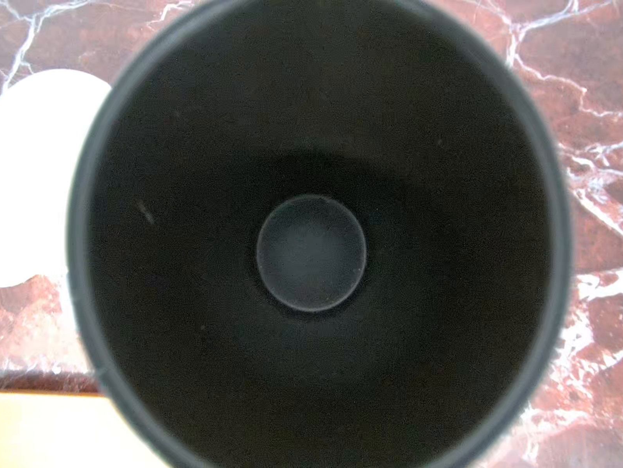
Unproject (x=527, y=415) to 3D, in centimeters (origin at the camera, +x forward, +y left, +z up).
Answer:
(19.7, -16.1, -12.7)

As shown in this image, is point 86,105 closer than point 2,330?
Yes

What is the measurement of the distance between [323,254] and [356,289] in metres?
0.025

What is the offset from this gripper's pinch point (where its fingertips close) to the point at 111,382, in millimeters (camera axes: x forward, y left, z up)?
(-51, 31, 28)

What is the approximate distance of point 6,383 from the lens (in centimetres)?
21.6

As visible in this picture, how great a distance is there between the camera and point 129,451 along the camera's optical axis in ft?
0.667

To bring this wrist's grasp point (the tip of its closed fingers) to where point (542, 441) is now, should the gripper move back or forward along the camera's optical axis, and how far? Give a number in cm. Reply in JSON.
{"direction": "forward", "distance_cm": 10.2}

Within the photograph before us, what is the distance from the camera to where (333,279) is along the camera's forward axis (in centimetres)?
14.2

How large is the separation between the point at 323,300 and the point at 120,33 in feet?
0.876

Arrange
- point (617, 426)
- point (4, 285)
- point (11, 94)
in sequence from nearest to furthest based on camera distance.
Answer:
point (11, 94) < point (617, 426) < point (4, 285)

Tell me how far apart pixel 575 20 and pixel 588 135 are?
3.28 inches

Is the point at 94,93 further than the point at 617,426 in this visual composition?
No

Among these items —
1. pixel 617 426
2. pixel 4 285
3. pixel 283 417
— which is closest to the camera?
pixel 283 417

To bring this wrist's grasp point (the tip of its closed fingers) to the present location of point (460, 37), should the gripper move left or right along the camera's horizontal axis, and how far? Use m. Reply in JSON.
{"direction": "right", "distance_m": 0.031}

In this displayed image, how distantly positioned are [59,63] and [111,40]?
49mm

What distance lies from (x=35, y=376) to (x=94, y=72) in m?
0.242

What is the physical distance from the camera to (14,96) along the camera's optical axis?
0.123 meters

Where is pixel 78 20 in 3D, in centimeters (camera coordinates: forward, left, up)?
(22.4, 19.9, 17.1)

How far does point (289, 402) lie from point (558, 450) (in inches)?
9.86

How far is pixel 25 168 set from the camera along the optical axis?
0.137 metres

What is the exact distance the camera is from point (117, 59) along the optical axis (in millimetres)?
221

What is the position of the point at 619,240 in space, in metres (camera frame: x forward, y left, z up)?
(0.198, -0.230, -0.004)

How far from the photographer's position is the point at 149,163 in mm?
60

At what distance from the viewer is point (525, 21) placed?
207 millimetres

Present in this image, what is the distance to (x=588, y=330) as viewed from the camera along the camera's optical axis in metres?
0.197

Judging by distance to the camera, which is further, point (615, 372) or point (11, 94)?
point (615, 372)

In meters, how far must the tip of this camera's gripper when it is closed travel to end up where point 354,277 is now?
0.062
